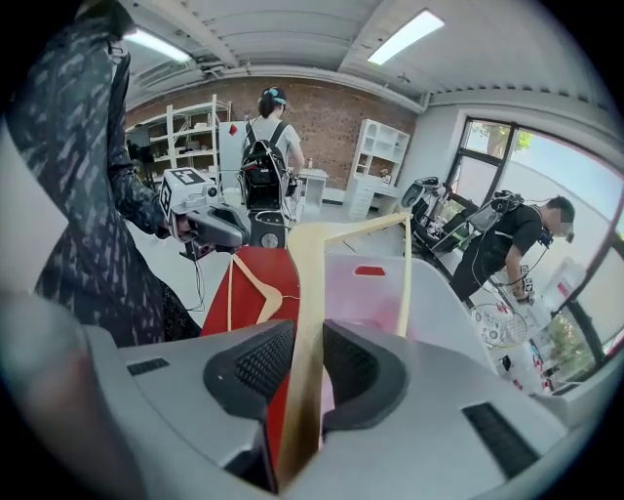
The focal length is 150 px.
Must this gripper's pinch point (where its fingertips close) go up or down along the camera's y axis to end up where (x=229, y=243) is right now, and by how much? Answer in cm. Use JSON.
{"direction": "up", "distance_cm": 5.8}

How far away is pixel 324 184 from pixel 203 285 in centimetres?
254.4

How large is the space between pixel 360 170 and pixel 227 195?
114.55 inches

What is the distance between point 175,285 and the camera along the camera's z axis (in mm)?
1248

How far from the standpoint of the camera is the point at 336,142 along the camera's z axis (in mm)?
2871

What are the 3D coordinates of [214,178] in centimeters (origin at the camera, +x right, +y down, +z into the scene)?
(-191.4, -142.7, 259.4)

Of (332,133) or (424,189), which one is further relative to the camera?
(332,133)

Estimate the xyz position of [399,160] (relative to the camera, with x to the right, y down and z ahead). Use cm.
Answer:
(213.0, -202.7, 284.1)

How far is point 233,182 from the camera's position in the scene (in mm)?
2670

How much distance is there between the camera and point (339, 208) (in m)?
3.511

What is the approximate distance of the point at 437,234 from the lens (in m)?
1.956

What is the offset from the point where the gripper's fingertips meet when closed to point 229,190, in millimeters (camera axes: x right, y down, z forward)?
(-1467, -1118, 2393)

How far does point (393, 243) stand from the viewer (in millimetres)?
2551

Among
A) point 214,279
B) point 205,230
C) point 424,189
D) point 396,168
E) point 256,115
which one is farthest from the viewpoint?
point 396,168

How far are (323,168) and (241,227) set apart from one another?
3.573 m

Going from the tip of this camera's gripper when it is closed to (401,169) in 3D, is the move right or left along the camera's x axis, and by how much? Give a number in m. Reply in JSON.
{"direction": "right", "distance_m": 2.404}

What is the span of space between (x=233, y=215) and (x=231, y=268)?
1.138 feet

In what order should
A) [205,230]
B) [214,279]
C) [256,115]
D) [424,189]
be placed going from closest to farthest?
[205,230], [214,279], [424,189], [256,115]

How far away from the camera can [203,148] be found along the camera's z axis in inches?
91.15

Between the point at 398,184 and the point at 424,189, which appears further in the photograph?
the point at 398,184

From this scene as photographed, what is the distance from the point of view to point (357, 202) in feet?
9.776

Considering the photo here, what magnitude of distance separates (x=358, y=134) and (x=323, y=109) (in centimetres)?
93.7

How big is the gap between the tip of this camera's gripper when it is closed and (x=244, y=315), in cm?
33.5

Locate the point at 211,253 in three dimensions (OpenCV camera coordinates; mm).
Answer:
(-1257, 76, 1723)

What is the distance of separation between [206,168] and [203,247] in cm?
391.3

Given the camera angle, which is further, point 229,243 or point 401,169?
point 401,169

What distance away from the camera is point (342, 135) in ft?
9.108
